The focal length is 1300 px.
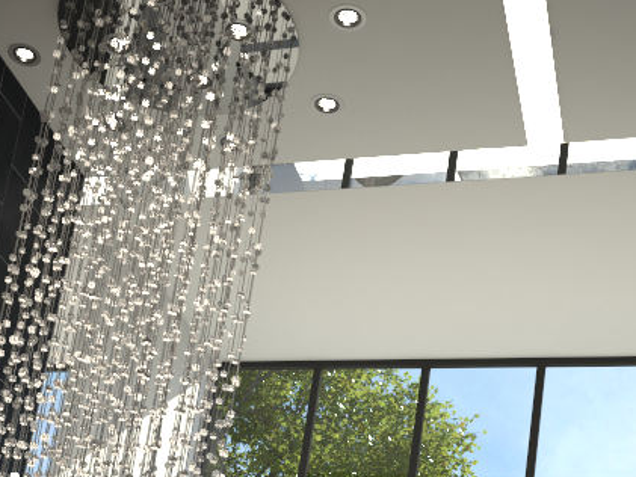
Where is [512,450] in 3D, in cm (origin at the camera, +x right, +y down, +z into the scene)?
(146, 155, 986)

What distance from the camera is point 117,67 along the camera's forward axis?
781cm

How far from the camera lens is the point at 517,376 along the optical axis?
400 inches

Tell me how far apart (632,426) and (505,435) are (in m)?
0.89

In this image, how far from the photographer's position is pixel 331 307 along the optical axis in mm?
9893

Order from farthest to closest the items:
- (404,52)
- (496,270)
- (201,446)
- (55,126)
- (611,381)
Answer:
(611,381) → (496,270) → (55,126) → (404,52) → (201,446)

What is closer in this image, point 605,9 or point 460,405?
point 605,9

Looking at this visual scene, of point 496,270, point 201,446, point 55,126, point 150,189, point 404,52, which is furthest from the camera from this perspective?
point 496,270

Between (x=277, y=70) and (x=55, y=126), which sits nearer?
(x=277, y=70)

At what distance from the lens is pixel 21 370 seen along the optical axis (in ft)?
20.2

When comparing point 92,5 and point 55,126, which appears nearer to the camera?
point 92,5

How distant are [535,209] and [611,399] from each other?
205cm

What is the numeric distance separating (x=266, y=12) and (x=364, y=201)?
173 centimetres

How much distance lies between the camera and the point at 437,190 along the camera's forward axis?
8497 millimetres

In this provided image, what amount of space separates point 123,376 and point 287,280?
338 cm

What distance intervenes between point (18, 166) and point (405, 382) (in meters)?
3.77

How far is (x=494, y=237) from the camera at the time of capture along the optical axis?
29.1 feet

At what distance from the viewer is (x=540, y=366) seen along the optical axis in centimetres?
1015

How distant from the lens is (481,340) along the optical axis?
33.0ft

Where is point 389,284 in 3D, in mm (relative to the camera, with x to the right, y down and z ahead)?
(497, 328, 9520)

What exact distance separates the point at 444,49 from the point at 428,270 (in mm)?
2216

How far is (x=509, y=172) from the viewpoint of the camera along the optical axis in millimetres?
8262

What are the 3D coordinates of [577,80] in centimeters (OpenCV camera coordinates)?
(134, -76, 752)
